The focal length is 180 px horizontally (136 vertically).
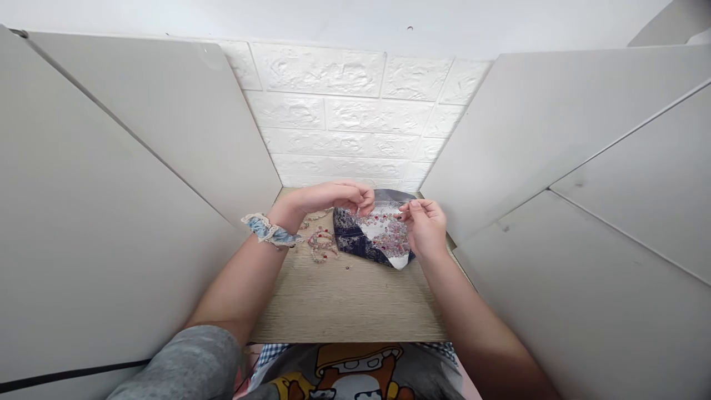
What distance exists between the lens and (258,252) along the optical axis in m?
0.21

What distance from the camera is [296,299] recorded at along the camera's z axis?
0.901 feet

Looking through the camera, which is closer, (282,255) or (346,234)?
(282,255)

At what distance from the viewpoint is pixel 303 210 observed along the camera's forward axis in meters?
0.23

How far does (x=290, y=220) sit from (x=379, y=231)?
22.4 cm

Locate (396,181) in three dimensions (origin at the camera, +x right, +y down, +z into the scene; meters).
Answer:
(0.118, -0.072, 0.485)

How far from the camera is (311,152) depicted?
0.40 meters

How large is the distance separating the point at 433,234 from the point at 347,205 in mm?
131

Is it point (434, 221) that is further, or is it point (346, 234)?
point (346, 234)

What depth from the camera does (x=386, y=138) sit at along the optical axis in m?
0.37

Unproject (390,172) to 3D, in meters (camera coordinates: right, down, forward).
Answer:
(0.095, -0.099, 0.457)

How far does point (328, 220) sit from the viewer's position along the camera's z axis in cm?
40.8

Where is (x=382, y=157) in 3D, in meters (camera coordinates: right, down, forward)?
(0.070, -0.136, 0.415)

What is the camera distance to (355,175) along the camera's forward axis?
0.47m

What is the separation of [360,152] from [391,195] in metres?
0.15

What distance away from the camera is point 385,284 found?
0.996 feet

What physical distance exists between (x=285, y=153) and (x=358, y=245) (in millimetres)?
313

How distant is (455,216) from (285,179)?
0.42m

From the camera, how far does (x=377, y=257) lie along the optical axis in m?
0.32

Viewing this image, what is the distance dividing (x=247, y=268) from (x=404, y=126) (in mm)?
402
